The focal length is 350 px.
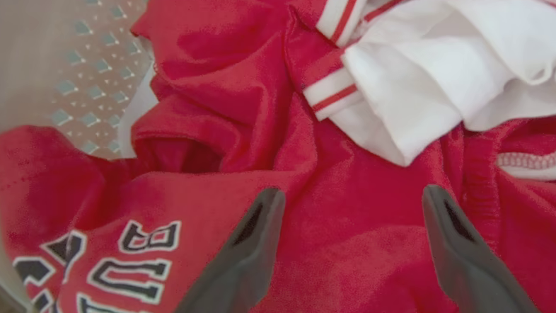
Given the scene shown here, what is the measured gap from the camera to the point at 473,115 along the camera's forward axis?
0.391 feet

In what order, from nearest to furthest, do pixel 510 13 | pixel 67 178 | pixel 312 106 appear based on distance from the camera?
pixel 510 13
pixel 67 178
pixel 312 106

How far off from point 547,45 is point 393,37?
0.180 ft

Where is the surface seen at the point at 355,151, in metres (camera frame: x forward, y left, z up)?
(0.142, -0.032, 0.002)

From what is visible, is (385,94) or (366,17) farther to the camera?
(366,17)

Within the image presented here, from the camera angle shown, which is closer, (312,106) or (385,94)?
(385,94)

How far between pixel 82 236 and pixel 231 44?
9.3 cm

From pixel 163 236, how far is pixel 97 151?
9.1 cm

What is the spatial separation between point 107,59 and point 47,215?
79 mm

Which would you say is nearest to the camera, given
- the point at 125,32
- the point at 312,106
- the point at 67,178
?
the point at 67,178

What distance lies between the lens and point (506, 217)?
0.114 meters

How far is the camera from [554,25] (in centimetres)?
10.7

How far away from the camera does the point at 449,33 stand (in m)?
0.116

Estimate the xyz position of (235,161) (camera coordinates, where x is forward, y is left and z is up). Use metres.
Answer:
(0.148, 0.017, -0.002)

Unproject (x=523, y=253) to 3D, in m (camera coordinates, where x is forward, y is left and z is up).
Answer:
(0.107, -0.086, -0.034)

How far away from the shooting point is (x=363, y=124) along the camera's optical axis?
141mm

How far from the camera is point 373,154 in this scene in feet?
0.451

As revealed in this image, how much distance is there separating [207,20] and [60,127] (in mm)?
77

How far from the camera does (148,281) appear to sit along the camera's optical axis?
0.103m

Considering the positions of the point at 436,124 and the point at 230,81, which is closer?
the point at 436,124

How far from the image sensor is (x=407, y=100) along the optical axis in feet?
0.401

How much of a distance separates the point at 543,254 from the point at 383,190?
0.060m

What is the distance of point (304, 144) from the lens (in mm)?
142
